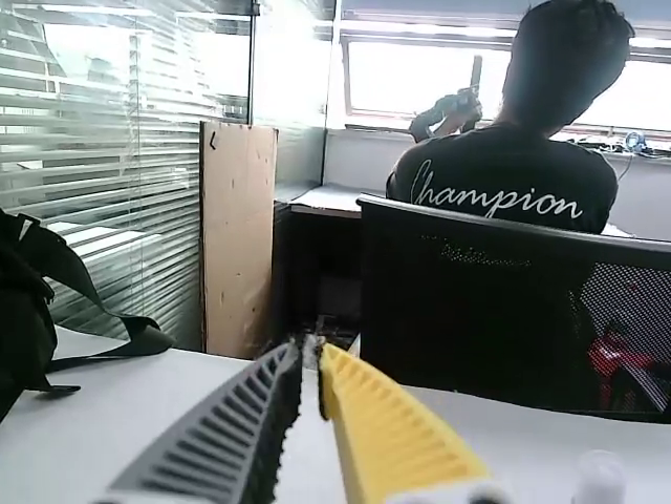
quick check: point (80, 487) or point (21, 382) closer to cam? point (80, 487)
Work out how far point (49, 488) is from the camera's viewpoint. 0.29 m
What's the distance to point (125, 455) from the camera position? 0.32 m
